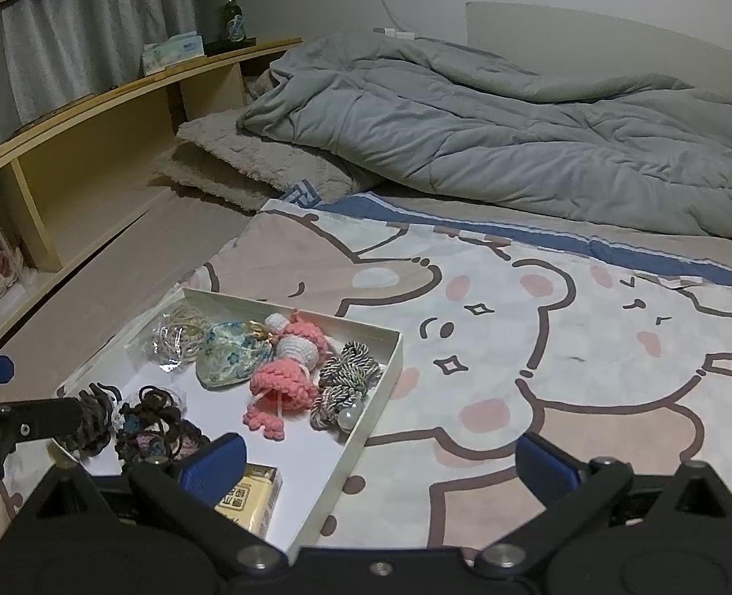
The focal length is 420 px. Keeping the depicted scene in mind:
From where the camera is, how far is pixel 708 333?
0.399 m

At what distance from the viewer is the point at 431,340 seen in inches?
18.10

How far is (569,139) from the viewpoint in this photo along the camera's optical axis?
743 mm

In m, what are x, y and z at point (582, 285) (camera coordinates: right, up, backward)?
(0.284, 0.020, -0.501)

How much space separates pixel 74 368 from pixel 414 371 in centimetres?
47.2

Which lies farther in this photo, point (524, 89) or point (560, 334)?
point (524, 89)

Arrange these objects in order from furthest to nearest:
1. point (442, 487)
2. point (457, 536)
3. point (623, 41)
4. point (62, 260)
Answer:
point (623, 41)
point (62, 260)
point (442, 487)
point (457, 536)

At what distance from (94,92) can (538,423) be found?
1268 millimetres

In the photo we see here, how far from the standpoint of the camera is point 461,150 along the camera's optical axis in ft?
2.449

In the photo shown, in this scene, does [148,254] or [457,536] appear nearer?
[457,536]

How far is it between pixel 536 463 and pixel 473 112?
852 millimetres

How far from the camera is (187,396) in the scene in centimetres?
42.3

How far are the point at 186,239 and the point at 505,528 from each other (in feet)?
2.369

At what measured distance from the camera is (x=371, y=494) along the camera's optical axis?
316 mm

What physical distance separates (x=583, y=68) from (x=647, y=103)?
23.2 cm

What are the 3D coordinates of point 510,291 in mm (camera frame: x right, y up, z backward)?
(183, 9, -508)

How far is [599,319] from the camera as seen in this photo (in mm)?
454

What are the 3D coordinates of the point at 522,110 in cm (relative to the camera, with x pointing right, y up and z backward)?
(34.5, 42.7, -83.1)

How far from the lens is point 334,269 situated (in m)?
0.602

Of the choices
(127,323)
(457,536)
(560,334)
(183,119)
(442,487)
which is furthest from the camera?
(183,119)

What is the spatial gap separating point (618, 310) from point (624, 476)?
18.43 inches

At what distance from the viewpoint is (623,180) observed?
0.645 metres

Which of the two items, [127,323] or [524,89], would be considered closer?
[127,323]
